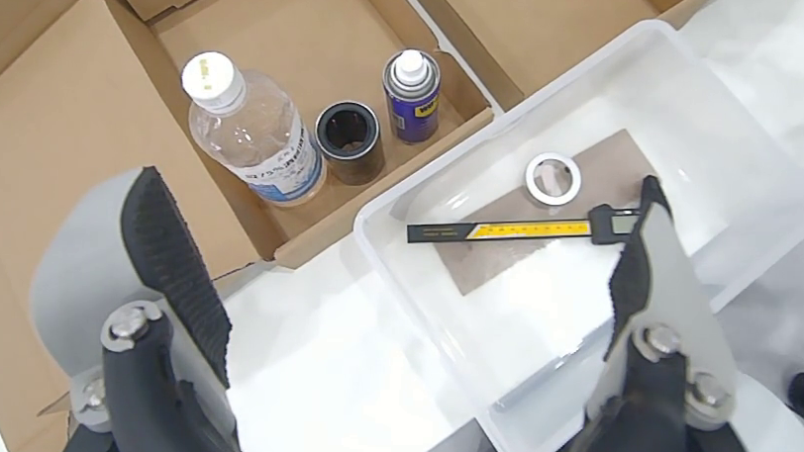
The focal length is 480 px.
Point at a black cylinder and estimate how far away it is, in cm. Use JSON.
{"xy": [347, 131], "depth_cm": 39.6}
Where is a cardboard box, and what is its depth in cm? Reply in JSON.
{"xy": [51, 91], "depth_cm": 40.7}
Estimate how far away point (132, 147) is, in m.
0.382
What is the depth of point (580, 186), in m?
0.435
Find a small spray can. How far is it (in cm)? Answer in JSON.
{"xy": [412, 76], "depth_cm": 34.3}
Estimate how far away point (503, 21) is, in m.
0.481
